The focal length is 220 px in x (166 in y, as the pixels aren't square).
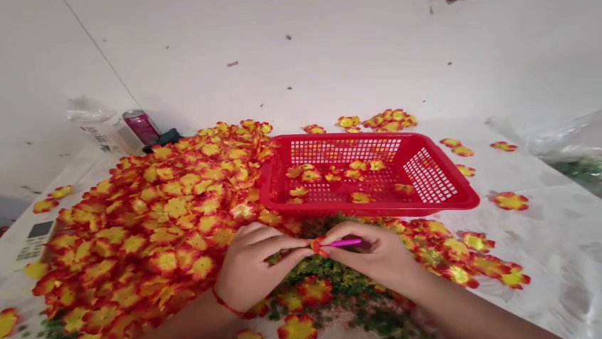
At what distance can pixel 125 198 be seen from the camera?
1.270 feet

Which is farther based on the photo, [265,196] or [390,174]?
[390,174]

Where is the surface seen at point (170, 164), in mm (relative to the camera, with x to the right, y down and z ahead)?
(-265, -14, 436)

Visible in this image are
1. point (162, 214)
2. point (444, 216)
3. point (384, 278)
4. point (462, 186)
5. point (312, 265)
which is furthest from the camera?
point (444, 216)

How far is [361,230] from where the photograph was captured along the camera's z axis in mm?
280

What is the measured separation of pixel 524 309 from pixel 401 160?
38.1 cm

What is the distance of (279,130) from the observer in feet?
2.340

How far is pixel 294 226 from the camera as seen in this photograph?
38.7 cm

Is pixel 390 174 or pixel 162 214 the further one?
pixel 390 174

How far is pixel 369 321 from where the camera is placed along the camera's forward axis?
0.291 meters

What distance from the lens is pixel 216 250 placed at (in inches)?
12.60

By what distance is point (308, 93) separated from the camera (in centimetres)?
65.0

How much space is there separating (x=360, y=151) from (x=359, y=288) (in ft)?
1.418

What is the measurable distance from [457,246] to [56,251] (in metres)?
0.686

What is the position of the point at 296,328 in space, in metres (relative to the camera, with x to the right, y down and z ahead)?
(-0.006, 0.289, 0.276)

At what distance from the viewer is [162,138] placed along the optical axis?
0.613 meters

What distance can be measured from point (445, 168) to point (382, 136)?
0.158 m

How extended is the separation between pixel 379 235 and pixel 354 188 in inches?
9.39

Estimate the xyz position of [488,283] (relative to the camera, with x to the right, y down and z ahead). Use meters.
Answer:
(0.289, 0.236, 0.349)

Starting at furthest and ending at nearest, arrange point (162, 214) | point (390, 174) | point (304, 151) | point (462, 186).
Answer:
point (304, 151)
point (390, 174)
point (462, 186)
point (162, 214)

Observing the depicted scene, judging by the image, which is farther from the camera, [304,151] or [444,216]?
[304,151]

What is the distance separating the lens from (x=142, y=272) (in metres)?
0.307

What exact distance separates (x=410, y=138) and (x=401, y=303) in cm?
41.1
